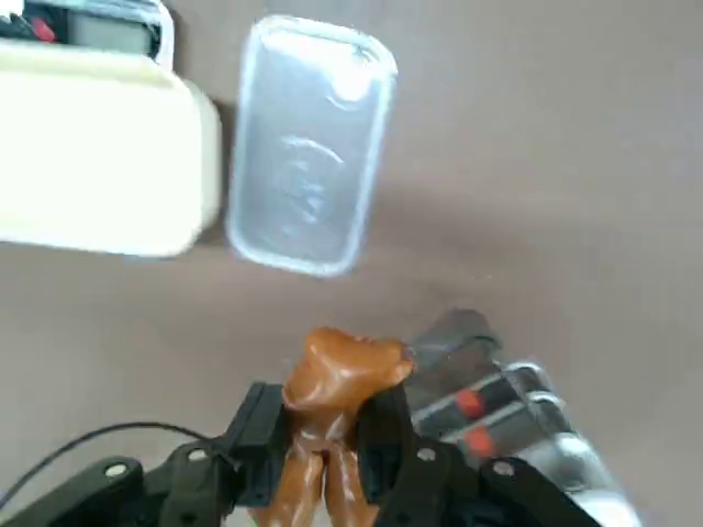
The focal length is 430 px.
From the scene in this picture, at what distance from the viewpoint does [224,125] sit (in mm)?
339

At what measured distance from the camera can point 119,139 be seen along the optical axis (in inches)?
12.02

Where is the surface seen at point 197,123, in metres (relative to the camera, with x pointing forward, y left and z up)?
(0.251, 0.094, 0.086)

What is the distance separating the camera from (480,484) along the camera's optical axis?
0.307 feet

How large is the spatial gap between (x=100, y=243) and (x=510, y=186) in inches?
11.81

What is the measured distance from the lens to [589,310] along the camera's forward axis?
1.195 ft

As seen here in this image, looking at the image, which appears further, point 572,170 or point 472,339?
point 472,339

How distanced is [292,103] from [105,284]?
0.791ft

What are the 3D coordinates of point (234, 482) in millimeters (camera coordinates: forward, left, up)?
(104, 30, -53)

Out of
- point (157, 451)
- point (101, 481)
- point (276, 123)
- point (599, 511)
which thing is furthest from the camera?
point (157, 451)

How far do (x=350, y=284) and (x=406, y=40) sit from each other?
0.648 ft

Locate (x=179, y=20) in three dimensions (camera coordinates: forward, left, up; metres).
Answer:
(0.317, 0.132, 0.187)

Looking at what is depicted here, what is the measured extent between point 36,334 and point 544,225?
1.586 feet

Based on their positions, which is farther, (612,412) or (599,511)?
(612,412)

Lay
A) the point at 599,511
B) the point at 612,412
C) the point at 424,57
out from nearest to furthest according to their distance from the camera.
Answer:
1. the point at 599,511
2. the point at 424,57
3. the point at 612,412

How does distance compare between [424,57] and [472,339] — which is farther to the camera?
[472,339]

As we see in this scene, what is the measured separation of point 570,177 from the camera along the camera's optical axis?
0.33 metres

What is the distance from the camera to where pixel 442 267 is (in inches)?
14.26

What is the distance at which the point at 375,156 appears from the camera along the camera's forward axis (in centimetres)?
33.7

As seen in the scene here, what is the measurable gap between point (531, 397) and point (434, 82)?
25.6cm

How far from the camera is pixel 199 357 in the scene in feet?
1.34

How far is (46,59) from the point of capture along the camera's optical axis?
0.27 metres

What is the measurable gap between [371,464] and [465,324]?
0.28 m
